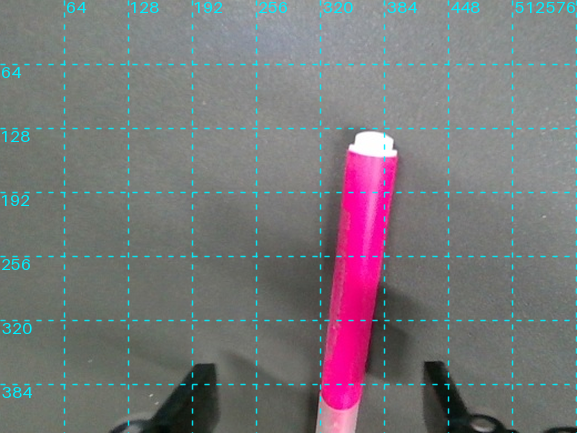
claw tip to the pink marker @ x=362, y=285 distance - 0.06 m
